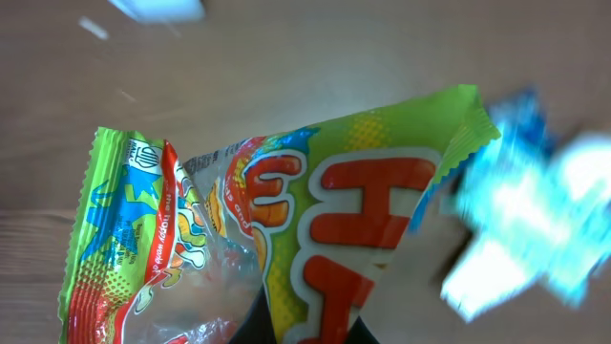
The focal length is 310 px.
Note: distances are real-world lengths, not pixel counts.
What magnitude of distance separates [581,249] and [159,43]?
1.473 ft

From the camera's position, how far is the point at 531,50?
31.7cm

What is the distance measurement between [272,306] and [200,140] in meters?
0.300

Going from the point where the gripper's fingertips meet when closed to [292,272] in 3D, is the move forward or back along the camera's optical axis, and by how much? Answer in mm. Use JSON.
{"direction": "back", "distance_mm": 29}

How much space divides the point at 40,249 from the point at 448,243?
1.482 feet

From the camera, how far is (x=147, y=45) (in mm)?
353

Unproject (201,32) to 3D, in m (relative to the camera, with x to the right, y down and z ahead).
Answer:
(-0.114, -0.156, 0.348)

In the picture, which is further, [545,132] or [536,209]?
[545,132]

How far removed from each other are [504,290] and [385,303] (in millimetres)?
109

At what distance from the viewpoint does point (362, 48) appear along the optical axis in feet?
1.088

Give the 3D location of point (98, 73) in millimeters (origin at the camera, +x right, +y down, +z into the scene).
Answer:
(-237, -113, 357)

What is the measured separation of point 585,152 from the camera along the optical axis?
0.933 ft

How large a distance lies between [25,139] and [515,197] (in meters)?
0.517

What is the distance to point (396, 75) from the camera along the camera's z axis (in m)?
0.327

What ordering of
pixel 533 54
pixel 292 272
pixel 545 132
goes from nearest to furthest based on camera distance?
1. pixel 292 272
2. pixel 545 132
3. pixel 533 54

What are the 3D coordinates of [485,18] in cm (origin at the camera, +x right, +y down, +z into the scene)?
(19.2, -16.0, 32.2)

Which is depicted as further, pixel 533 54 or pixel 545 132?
pixel 533 54

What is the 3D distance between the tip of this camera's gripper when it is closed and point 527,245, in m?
0.246

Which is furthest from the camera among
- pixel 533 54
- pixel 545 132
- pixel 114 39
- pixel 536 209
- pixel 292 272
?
pixel 114 39

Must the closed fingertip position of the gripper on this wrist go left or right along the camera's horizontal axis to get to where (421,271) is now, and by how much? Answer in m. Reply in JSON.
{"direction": "right", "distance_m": 0.121}

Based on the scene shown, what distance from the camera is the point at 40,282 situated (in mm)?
351

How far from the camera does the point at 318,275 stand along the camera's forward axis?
64 millimetres

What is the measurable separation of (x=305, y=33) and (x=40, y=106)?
0.322m

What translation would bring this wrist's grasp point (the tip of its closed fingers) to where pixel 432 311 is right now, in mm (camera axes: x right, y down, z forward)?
(132, 108, 217)

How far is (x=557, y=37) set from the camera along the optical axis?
12.41 inches

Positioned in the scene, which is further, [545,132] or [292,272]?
[545,132]

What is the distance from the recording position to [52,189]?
35.5 centimetres
